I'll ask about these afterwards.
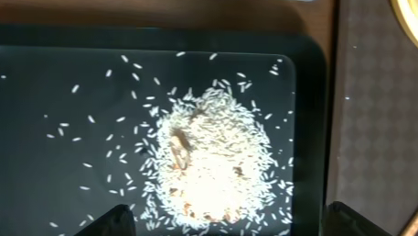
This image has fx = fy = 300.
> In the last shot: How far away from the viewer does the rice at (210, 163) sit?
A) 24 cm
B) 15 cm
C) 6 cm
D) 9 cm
A) 24 cm
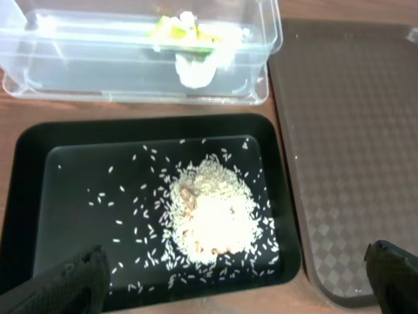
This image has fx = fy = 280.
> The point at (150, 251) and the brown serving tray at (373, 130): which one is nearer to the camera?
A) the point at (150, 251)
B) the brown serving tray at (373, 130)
A) the point at (150, 251)
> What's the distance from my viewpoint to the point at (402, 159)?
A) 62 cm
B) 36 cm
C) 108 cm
B) 36 cm
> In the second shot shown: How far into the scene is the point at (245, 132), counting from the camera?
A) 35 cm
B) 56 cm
A) 35 cm
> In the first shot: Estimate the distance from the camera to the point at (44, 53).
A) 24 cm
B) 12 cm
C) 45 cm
A) 24 cm
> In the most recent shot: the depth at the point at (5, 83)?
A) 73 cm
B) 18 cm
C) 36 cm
C) 36 cm
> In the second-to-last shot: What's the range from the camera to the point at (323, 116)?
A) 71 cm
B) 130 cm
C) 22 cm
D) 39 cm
C) 22 cm
